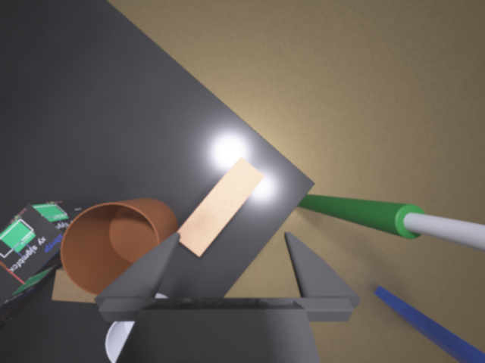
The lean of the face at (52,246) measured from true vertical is 90 degrees.
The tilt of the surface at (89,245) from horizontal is 90 degrees.
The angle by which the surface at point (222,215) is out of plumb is 90 degrees.
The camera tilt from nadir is 6 degrees.
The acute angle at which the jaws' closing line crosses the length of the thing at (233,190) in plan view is 50 degrees.
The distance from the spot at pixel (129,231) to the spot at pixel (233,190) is 26 centimetres.
